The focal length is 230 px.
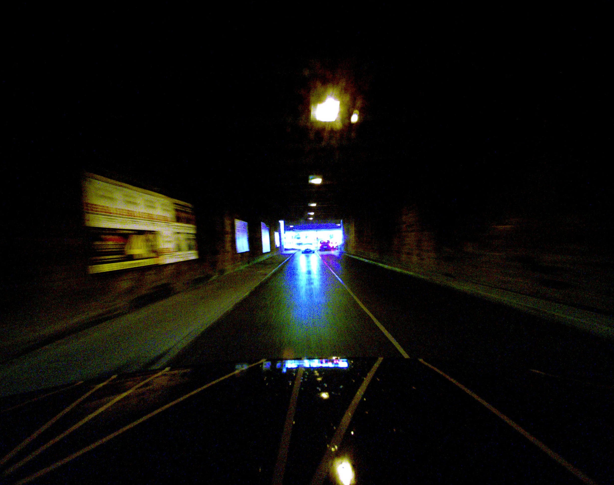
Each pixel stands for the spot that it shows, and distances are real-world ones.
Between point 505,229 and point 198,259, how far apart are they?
889cm

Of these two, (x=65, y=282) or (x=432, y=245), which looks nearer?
(x=65, y=282)

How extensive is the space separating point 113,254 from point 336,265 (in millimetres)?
12281

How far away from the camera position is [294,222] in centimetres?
3846

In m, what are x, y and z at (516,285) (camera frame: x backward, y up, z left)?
(-5.36, -1.01, -4.90)

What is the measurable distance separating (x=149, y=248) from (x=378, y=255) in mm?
13658

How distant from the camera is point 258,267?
13.9m

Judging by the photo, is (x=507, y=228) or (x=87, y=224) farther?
(x=507, y=228)

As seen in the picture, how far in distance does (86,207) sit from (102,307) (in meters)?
1.78

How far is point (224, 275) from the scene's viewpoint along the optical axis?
9.87 metres

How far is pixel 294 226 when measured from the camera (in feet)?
130

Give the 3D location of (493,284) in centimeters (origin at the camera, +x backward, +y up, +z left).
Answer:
(-604, -112, -491)

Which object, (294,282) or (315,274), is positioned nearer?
(294,282)

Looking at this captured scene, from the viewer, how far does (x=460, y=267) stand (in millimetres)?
7328

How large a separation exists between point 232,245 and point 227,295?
495 centimetres

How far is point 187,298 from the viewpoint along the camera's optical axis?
6378 millimetres

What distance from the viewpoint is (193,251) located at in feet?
24.1

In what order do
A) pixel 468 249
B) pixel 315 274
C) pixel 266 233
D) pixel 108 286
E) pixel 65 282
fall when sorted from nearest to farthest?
pixel 65 282 → pixel 108 286 → pixel 468 249 → pixel 315 274 → pixel 266 233

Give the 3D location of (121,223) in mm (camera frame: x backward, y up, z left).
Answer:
(-4563, 383, 3764)

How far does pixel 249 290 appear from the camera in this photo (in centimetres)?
736

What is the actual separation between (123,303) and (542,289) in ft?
28.3

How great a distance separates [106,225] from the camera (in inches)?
165

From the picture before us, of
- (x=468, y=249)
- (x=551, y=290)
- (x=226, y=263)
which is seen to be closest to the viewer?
(x=551, y=290)
